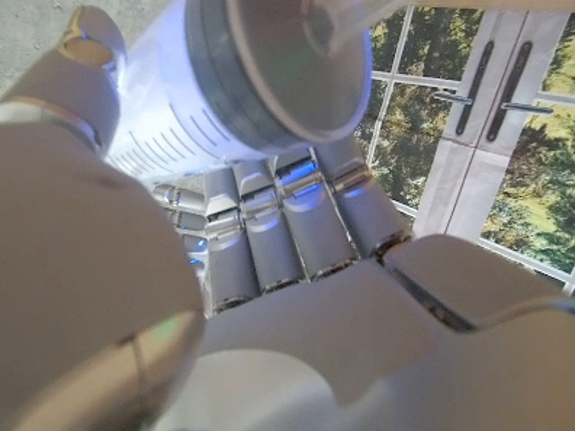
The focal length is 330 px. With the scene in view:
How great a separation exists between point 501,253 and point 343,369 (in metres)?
0.530

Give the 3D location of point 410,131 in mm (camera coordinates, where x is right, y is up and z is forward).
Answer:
(211, 134, 570)

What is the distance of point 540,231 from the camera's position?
459mm

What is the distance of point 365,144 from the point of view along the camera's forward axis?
0.633 meters

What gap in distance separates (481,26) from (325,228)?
538 mm

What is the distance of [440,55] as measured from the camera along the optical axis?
52.9 cm

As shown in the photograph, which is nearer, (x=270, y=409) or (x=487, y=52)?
(x=270, y=409)

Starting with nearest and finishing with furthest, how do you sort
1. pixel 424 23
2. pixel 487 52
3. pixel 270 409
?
1. pixel 270 409
2. pixel 487 52
3. pixel 424 23

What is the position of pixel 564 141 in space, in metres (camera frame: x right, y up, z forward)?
(0.356, 0.088, 0.436)

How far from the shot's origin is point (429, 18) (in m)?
0.538

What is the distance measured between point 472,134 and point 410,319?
530 millimetres

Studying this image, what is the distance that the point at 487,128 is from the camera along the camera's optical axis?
492 millimetres

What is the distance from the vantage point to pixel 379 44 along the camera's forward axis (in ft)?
1.962

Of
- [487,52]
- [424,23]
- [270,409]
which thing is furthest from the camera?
[424,23]

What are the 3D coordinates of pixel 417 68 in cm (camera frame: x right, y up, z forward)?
(21.8, 22.7, 55.6)

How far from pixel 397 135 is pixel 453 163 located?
10.6 cm

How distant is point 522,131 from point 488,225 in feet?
0.421

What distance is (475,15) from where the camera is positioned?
0.493m

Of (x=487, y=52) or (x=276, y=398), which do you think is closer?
(x=276, y=398)

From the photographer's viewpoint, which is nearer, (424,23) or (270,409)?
(270,409)

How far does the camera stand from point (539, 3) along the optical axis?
0.421m

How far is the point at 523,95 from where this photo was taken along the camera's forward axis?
0.460m
